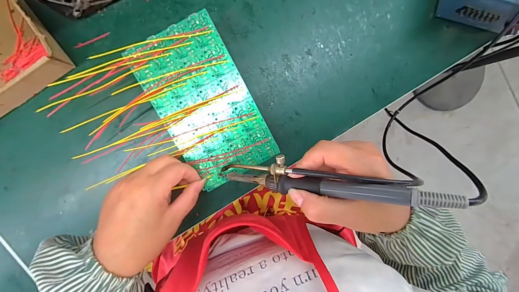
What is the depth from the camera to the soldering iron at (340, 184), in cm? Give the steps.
Edges: (230, 164), (454, 208)
Physical span across the line of sight ≈ 19.9 cm
Apparent span = sqrt((454 - 230)^2 + (208 - 164)^2) = 228 px
Focal length ≈ 240 px
Distance from the camera = focal length * physical span / apparent span = 240 * 19.9 / 228 = 20.9 cm
